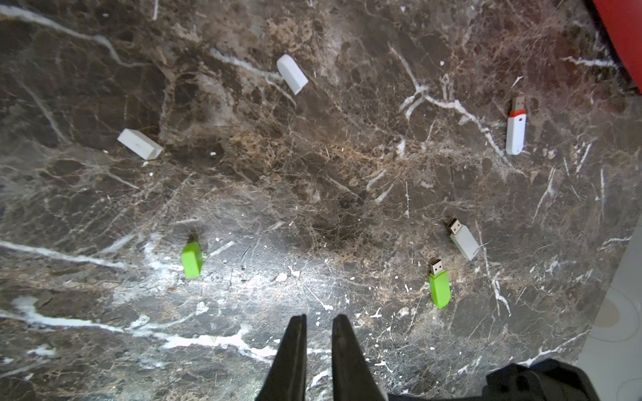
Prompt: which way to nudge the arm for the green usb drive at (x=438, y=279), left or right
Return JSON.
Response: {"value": "right"}

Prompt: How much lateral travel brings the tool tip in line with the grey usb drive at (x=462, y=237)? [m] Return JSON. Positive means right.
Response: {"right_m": 0.155}

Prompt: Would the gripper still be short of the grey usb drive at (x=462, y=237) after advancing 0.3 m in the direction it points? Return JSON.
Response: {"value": false}

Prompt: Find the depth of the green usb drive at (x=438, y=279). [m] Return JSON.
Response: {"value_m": 0.240}

